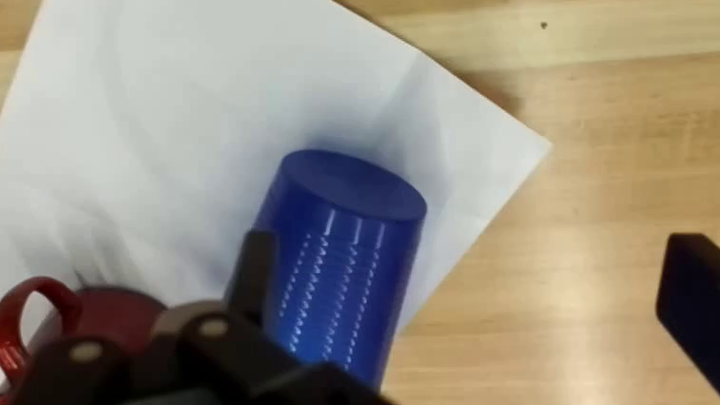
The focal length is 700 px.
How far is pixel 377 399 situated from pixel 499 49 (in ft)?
0.73

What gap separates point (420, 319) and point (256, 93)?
142 mm

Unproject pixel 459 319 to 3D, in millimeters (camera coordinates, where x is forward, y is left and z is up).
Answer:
(355, -50, -59)

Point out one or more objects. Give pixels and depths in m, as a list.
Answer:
- thin white paper sheet (191, 48): 0.288 m

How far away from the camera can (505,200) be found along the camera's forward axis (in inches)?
12.63

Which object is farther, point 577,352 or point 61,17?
point 577,352

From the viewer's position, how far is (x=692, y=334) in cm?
15.0

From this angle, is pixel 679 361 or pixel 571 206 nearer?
pixel 571 206

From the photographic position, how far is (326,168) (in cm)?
28.5

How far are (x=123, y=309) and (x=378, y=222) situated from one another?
0.501ft

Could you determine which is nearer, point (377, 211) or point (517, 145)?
point (377, 211)

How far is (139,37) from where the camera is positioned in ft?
0.94

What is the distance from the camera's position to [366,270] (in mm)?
257

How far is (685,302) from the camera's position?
0.15 metres

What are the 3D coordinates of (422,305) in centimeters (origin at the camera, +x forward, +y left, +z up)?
(35.1, -3.1, -5.1)

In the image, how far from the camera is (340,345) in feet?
0.85

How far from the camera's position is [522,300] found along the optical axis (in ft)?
1.15

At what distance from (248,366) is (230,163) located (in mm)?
217
